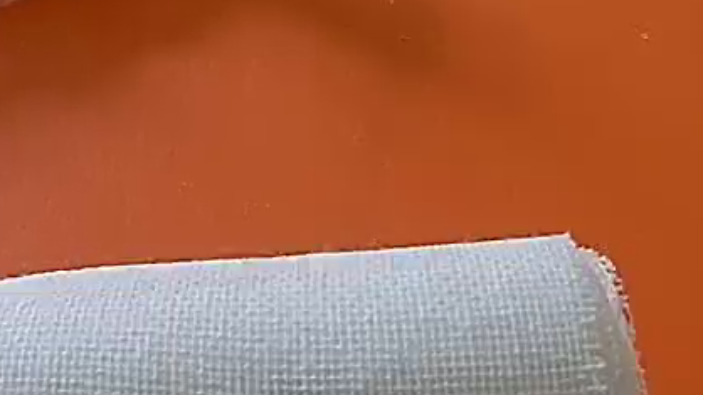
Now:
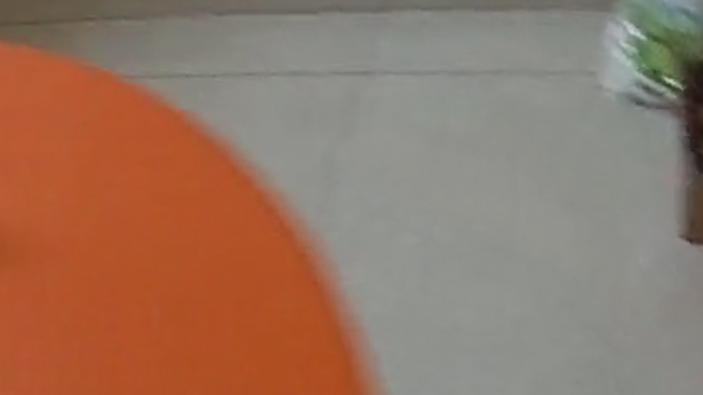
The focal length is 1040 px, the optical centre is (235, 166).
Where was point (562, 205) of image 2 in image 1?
out of view
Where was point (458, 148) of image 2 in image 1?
out of view
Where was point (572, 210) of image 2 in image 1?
out of view
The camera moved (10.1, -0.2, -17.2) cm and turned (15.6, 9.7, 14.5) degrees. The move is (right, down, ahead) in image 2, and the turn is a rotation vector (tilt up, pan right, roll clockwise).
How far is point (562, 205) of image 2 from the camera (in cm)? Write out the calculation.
Same point in image 1: out of view, so can't triangulate
Depth ≈ 130.4 cm
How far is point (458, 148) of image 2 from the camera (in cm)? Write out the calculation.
Same point in image 1: out of view, so can't triangulate
Depth ≈ 141.9 cm
